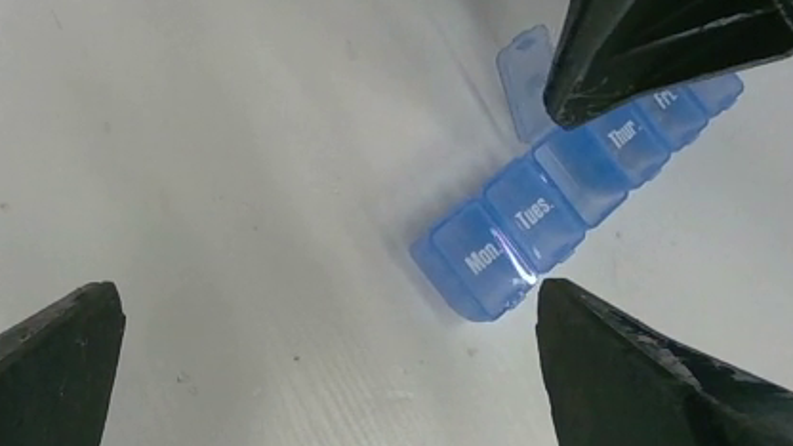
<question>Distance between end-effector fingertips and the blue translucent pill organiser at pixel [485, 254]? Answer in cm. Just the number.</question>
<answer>12.4</answer>
